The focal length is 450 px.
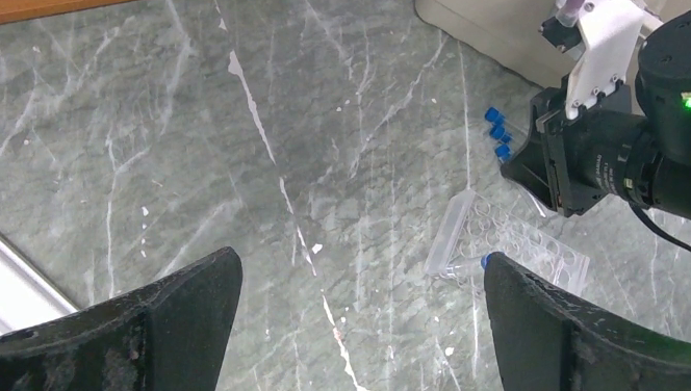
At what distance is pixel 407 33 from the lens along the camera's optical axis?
428 mm

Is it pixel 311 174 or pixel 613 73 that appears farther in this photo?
pixel 311 174

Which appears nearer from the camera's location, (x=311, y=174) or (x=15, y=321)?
(x=15, y=321)

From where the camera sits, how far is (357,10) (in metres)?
0.419

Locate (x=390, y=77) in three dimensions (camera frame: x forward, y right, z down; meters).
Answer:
(0.413, 0.042, -0.108)

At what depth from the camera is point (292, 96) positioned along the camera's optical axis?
385 mm

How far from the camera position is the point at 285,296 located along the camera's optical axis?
34.8 cm

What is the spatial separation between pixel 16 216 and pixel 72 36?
0.452 feet

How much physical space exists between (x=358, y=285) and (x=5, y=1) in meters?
0.324

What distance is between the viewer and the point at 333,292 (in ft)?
1.175

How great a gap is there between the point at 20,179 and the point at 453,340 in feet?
1.132

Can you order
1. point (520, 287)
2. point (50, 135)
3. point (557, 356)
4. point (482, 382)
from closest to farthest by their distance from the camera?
point (557, 356), point (520, 287), point (50, 135), point (482, 382)

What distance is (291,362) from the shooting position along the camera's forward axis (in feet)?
1.111

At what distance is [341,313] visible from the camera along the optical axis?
1.168 feet

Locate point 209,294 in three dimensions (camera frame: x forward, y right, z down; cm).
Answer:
(12.4, -3.6, 2.7)

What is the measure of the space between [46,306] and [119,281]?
43 mm

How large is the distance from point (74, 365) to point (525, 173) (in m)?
0.373

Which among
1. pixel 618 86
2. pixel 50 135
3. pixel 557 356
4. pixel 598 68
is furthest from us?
pixel 50 135

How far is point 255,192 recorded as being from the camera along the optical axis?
0.360 meters

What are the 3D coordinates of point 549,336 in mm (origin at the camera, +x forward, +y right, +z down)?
(88, 42, 29)

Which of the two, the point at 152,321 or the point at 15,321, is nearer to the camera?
the point at 152,321

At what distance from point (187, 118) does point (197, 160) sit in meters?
0.035

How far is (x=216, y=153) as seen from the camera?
0.359 m
